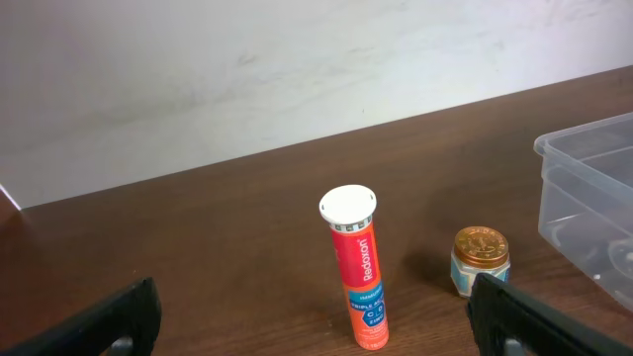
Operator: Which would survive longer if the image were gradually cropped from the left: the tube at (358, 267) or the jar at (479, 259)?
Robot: the jar
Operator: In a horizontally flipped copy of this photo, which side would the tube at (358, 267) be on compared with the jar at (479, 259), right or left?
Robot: right
